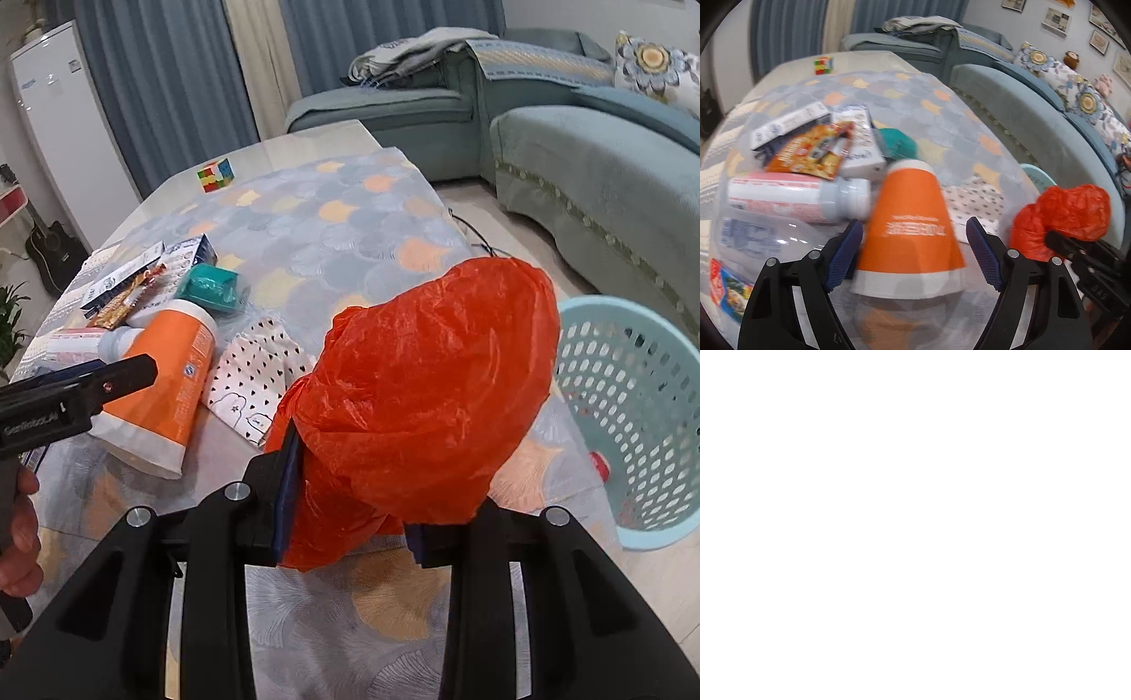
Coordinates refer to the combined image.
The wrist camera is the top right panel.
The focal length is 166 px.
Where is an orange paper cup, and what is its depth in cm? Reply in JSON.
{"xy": [913, 232], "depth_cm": 10.4}
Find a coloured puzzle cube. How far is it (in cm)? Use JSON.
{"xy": [823, 66], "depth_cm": 39.0}
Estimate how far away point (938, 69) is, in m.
1.11
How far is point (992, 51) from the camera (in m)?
0.91
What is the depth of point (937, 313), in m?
0.11
